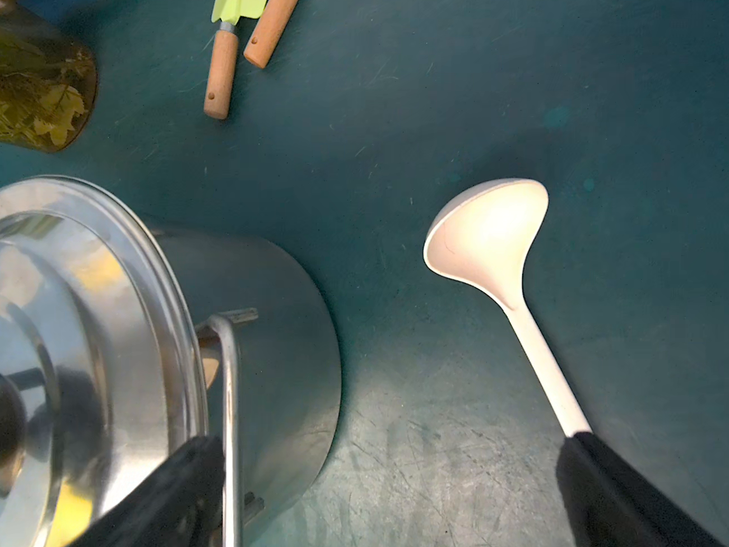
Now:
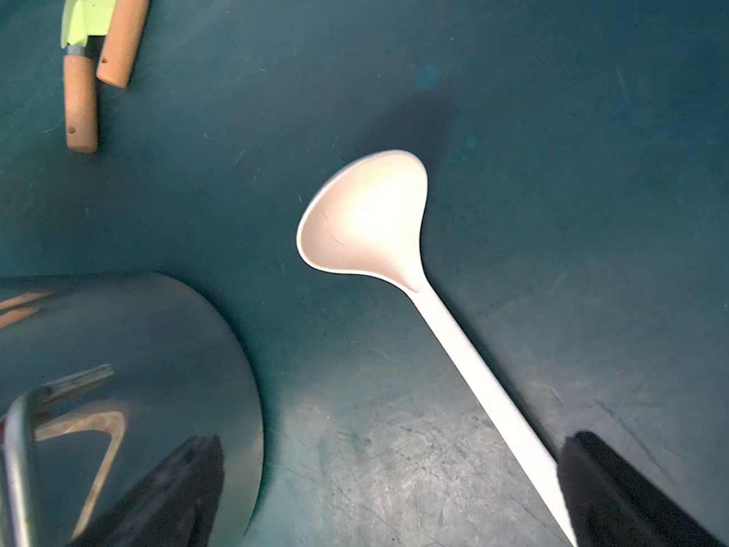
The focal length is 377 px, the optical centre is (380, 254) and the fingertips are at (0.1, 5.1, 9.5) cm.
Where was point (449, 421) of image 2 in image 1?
[521, 436]
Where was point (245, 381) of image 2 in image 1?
[333, 355]
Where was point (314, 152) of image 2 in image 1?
[432, 162]
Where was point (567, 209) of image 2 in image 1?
[674, 266]
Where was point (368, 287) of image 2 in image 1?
[463, 295]
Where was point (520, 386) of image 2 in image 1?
[597, 419]
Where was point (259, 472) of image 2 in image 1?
[329, 440]
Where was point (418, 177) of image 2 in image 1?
[540, 207]
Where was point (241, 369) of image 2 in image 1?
[331, 343]
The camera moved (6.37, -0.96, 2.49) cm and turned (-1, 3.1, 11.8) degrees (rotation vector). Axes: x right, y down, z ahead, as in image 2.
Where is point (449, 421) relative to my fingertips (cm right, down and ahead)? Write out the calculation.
Same point in image 1: (521, 436)
Lens distortion: small
Without the rotation = (521, 436) rotated by (1, -3.1, -11.8) degrees = (530, 395)
Parallax in x = 530 - 449 = 81 px
Pixels from centre = 530 - 380 = 150 px
Depth = (focal length * move right - pixels from centre * move ahead) / parallax = (377 * 6.37 - 150 * 2.49) / 81 = (2401.49 - 373.5) / 81 = 2027.99 / 81 = 25.0 cm
Right of the camera ~ 4.6 cm
Down from the camera ~ 10.4 cm
Offset = (right, down, depth) - fingertips = (4.6, 10.4, 25.0) - (0.1, 5.1, 9.5) = (4.5, 5.3, 15.5) cm
Between the fingers? no
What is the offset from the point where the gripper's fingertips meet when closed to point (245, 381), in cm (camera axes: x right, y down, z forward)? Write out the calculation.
Same point in image 1: (333, 355)
Lens distortion: small
Without the rotation = (333, 355) rotated by (1, -3.1, -11.8) degrees = (334, 358)
Parallax in x = 334 - 245 = 89 px
Pixels from centre = 334 - 380 = -46 px
Depth = (focal length * move right - pixels from centre * move ahead) / parallax = (377 * 6.37 - (-46) * 2.49) / 89 = (2401.49 - (-114.54)) / 89 = 2516.03 / 89 = 28.3 cm
Right of the camera ~ -10.1 cm
Down from the camera ~ 8.9 cm
Offset = (right, down, depth) - fingertips = (-10.1, 8.9, 28.3) - (0.1, 5.1, 9.5) = (-10.2, 3.8, 18.8) cm
Between the fingers? no
